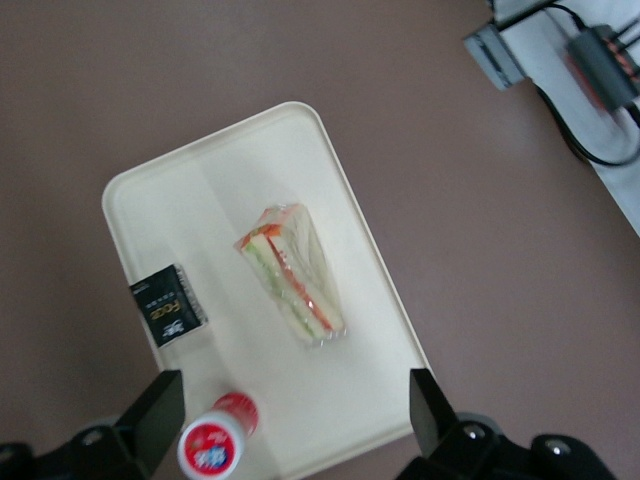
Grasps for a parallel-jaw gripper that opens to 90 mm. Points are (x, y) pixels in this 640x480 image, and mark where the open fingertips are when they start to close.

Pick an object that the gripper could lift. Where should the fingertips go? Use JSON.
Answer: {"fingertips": [[161, 267], [189, 339]]}

